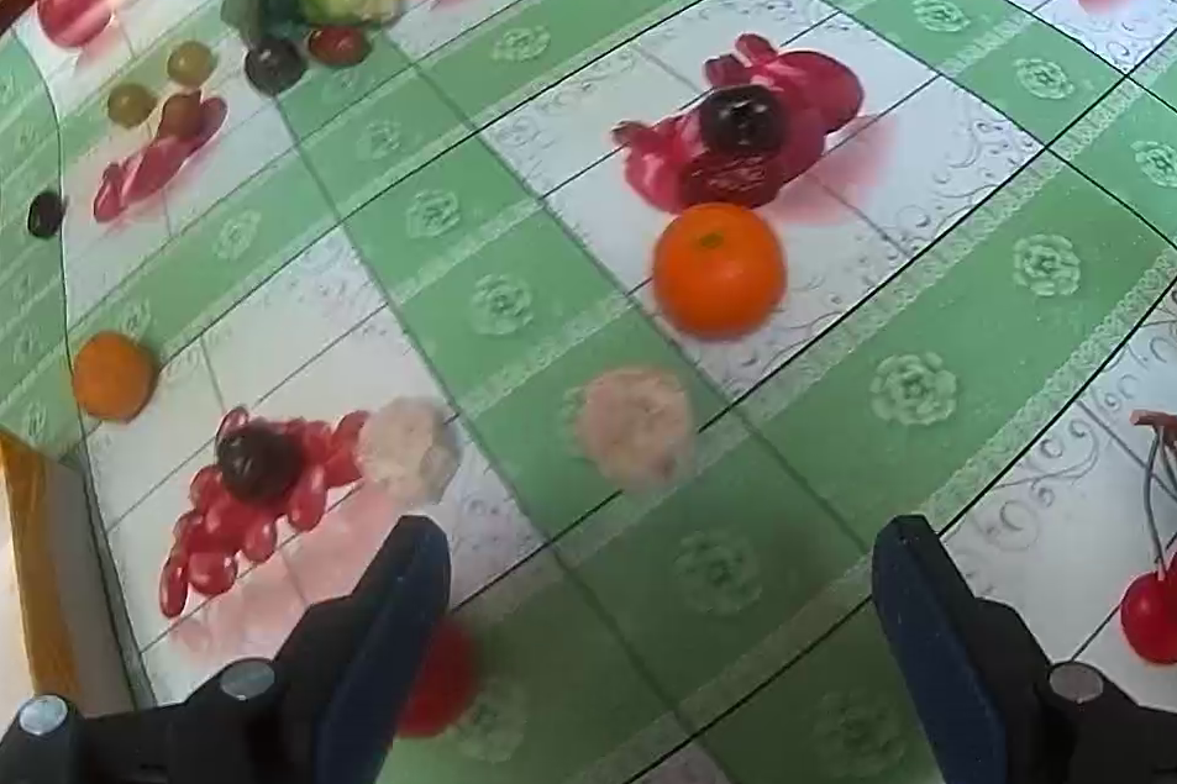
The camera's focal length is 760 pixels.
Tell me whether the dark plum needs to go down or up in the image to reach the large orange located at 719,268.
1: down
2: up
1
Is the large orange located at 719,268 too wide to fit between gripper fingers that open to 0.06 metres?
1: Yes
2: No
2
